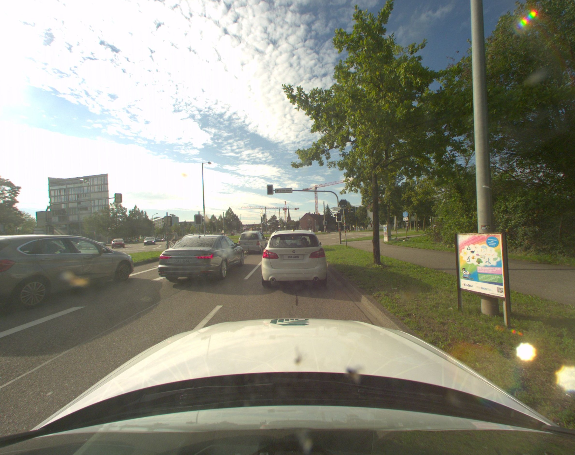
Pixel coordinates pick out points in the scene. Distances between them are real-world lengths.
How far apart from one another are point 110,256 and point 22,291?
2.38 metres

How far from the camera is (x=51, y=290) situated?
533 centimetres

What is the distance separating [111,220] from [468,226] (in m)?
84.7

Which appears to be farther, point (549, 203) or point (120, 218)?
point (120, 218)

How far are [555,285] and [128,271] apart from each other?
36.6ft

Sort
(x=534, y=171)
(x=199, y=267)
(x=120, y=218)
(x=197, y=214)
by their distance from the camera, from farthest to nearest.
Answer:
(x=120, y=218)
(x=197, y=214)
(x=534, y=171)
(x=199, y=267)

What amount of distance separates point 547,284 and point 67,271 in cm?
1067

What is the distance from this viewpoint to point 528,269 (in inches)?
247

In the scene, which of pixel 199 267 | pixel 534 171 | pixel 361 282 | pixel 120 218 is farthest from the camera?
pixel 120 218

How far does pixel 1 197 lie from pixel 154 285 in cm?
6827

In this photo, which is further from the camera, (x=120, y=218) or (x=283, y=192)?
(x=120, y=218)

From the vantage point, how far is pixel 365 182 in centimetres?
1010

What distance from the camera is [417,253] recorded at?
11.1 meters

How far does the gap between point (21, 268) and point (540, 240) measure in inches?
575

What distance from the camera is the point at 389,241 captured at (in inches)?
738

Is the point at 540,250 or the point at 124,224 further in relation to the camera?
the point at 124,224

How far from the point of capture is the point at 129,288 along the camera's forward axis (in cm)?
655

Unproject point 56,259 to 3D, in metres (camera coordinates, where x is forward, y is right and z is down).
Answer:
(5.45, -5.42, 0.74)

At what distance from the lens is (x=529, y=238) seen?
791cm

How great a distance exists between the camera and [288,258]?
6007 mm

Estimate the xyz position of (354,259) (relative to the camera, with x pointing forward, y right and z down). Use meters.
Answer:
(9.73, 2.77, 1.32)

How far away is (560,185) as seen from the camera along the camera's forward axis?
7068 millimetres

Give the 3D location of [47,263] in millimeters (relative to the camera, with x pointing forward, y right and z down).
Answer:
(5166, -5320, 800)
